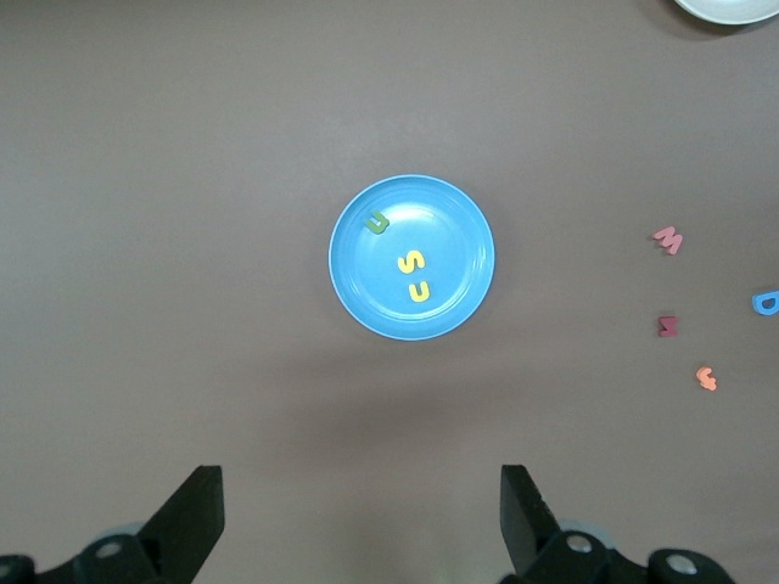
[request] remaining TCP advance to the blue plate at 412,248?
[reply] The blue plate at 412,248: 0.423 metres.
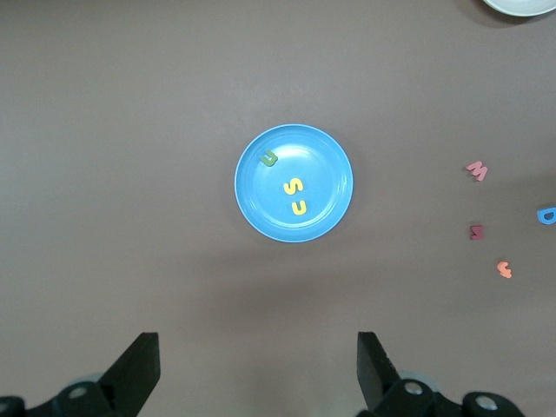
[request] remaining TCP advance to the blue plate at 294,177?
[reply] The blue plate at 294,177: 0.422 metres.
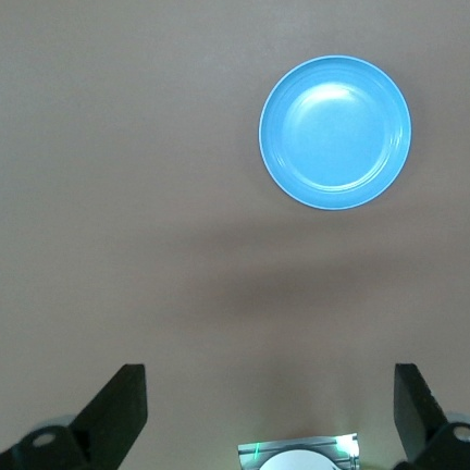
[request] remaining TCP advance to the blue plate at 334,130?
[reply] The blue plate at 334,130: 0.411 metres.
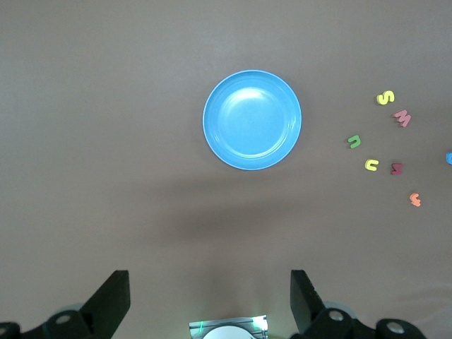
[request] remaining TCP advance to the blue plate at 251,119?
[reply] The blue plate at 251,119: 0.412 metres.
